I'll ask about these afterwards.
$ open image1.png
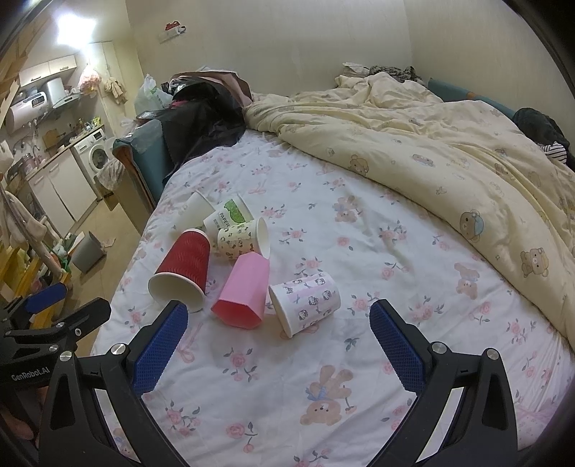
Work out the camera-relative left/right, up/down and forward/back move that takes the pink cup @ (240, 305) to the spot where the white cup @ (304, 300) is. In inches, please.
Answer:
right: 2.9 inches; up: 0.4 inches; back: 0.5 inches
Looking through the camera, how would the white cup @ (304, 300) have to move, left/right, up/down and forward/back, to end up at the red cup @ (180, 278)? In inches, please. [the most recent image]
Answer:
left: 6.2 inches; up: 0.7 inches; forward: 1.1 inches
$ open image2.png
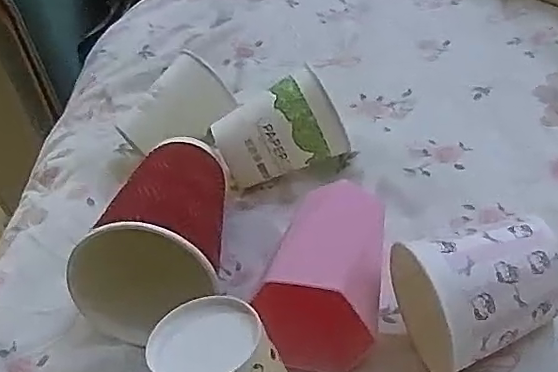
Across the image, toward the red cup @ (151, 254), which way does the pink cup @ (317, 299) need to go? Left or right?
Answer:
left
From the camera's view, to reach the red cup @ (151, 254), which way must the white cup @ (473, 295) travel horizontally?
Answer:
left
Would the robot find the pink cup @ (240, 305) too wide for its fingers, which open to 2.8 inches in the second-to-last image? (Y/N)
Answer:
N
